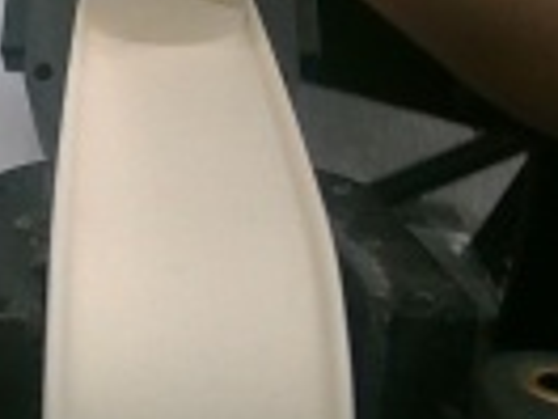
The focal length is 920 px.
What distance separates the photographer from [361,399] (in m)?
0.084

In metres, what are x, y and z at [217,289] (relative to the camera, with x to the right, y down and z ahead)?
(-0.005, 0.006, 0.075)

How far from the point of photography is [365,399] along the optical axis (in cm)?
8.4

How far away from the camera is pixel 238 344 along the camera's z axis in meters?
0.073

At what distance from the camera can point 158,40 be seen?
0.098 meters

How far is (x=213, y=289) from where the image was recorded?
7.5 centimetres

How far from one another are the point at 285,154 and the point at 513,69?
0.940 ft

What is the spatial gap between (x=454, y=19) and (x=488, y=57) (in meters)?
0.021

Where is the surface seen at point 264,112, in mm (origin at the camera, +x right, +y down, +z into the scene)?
(-2, -9, 91)

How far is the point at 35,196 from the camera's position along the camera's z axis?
0.102m

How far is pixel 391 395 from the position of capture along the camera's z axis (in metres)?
0.083

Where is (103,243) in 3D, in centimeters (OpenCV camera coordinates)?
(-1.5, 0.3, 7.6)

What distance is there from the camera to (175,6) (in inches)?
3.87

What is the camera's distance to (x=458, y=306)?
0.280 ft

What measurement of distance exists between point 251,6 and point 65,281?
0.142 ft
